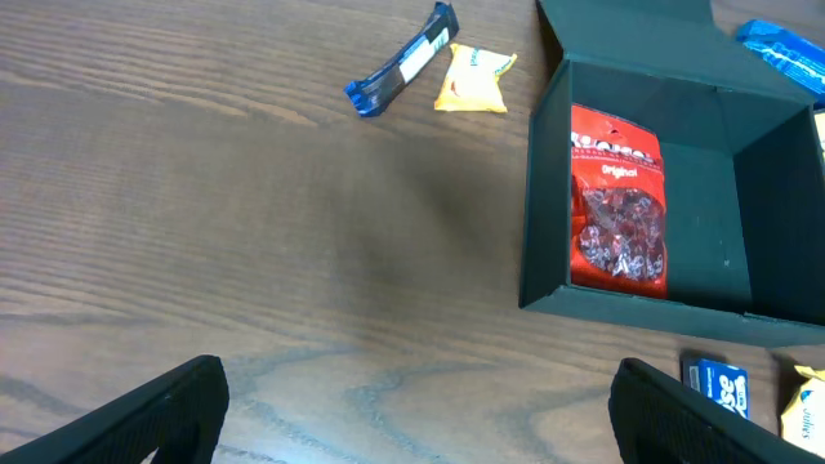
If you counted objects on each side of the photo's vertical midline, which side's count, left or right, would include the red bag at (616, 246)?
Right

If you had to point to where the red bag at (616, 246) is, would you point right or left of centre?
Right

